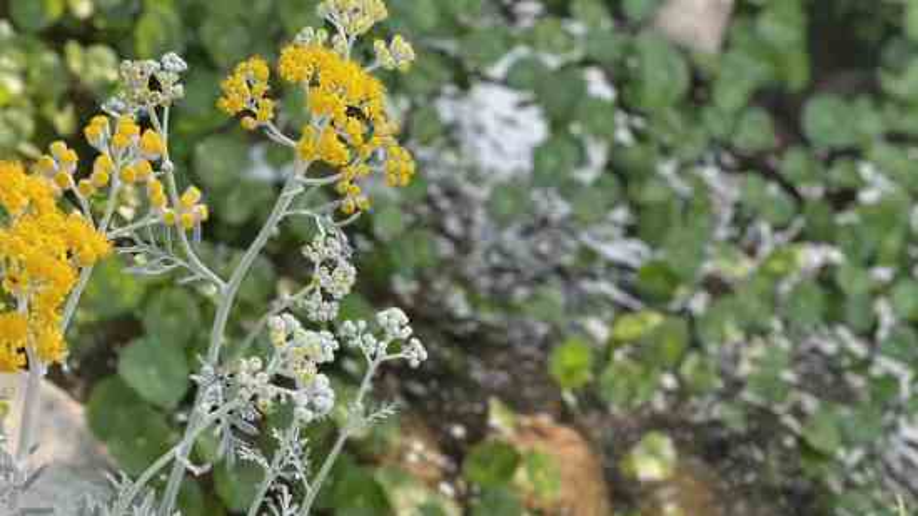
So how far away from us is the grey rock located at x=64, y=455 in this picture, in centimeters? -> 116.3
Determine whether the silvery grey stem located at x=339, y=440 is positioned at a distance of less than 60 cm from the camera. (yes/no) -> No.
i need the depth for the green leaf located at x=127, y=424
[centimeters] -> 120.0
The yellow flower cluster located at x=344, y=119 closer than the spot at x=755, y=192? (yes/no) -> Yes.
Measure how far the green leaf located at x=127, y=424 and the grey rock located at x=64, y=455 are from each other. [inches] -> 1.9
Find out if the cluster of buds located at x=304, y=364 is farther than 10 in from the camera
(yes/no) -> Yes.
